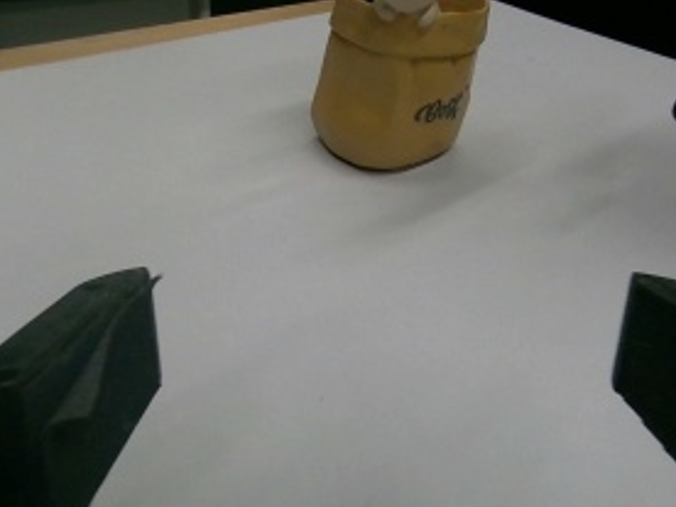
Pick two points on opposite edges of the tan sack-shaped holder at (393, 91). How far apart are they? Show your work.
Physical span ≈ 7.3 cm
Opposite edges: (325, 56), (468, 88)
Apparent span = sqrt((468 - 325)^2 + (88 - 56)^2) = 147 px
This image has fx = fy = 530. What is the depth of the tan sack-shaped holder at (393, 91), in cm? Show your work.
Depth = focal length * physical span / apparent span = 530 * 7.3 / 147 = 26.3 cm
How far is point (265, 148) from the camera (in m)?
0.286
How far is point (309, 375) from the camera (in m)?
0.174
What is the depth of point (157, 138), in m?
0.286
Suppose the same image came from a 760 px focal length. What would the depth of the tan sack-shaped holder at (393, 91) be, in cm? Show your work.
Depth = focal length * physical span / apparent span = 760 * 7.3 / 147 = 37.7 cm
